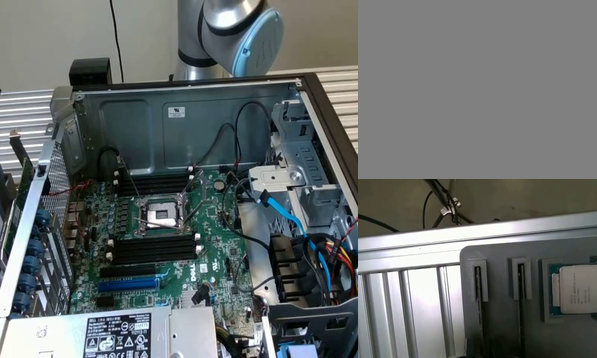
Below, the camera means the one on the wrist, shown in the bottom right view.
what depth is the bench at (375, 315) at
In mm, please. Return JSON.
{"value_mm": 191}
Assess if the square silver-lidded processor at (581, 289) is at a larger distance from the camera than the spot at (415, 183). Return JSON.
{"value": false}
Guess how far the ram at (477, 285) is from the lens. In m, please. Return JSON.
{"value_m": 0.162}
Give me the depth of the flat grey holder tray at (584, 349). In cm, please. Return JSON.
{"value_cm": 18.3}
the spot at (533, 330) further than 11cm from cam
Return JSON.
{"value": true}
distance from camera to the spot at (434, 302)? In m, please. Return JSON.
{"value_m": 0.191}
